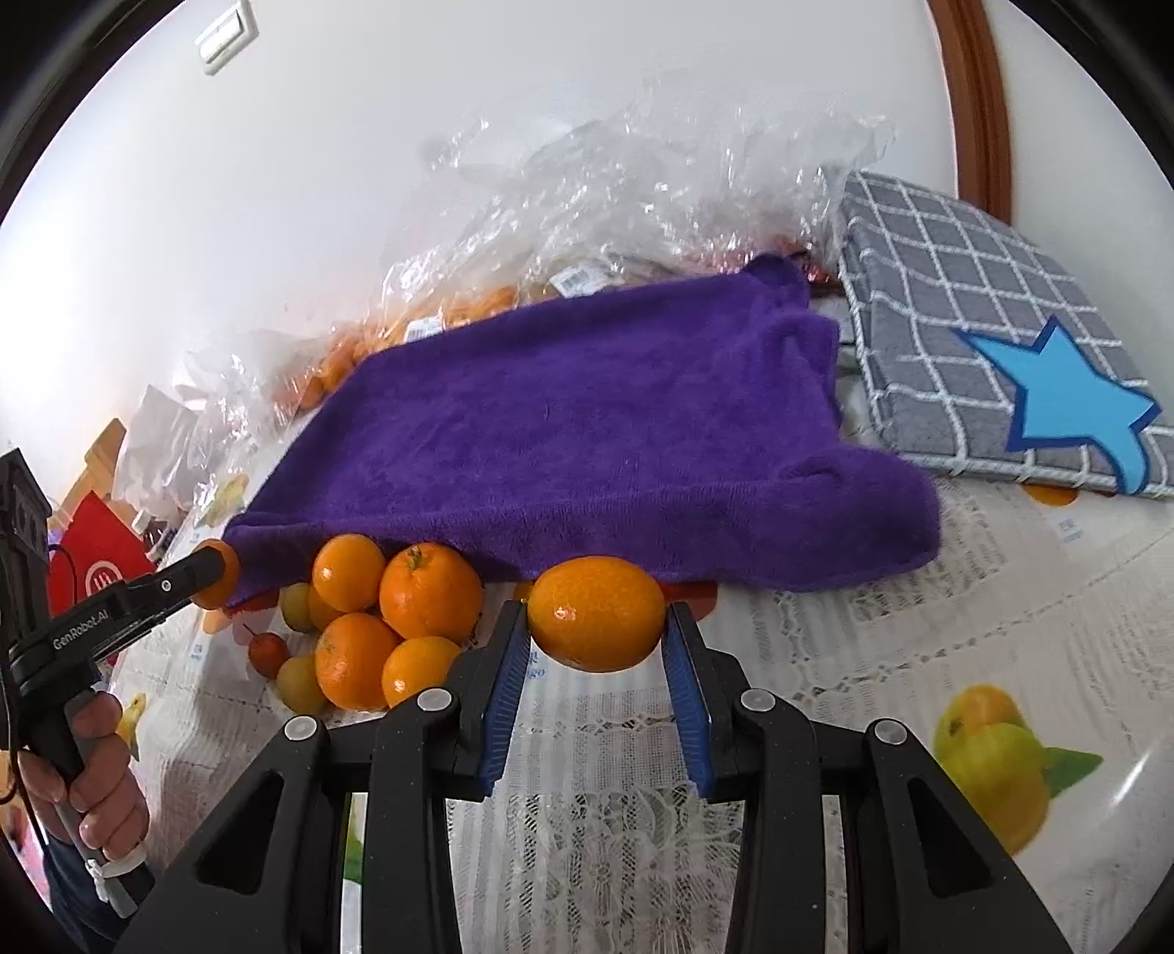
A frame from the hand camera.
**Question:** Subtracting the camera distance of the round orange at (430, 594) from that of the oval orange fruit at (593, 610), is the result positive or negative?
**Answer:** negative

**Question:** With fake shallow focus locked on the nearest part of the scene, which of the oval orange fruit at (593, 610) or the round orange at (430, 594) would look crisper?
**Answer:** the oval orange fruit

